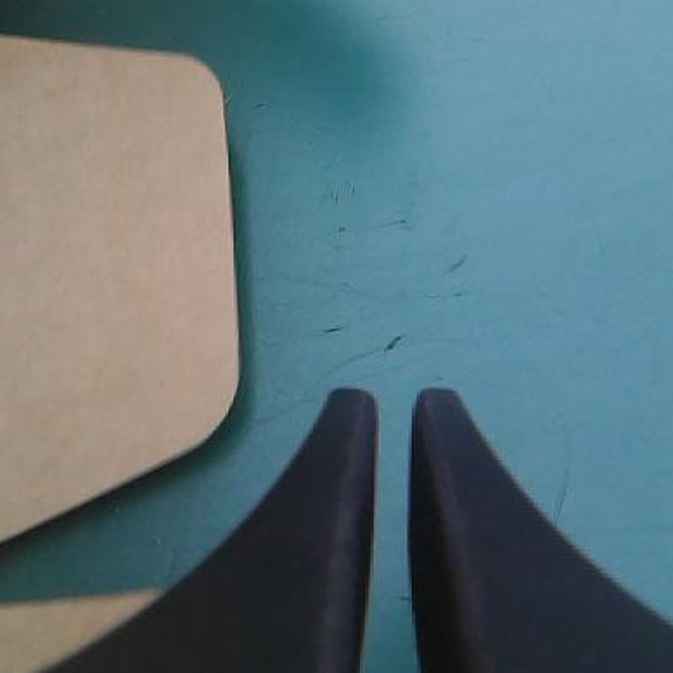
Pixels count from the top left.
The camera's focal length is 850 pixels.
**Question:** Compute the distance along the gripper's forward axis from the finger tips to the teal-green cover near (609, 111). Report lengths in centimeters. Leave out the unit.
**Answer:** 17.3

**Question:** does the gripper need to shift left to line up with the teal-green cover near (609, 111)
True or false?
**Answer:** False

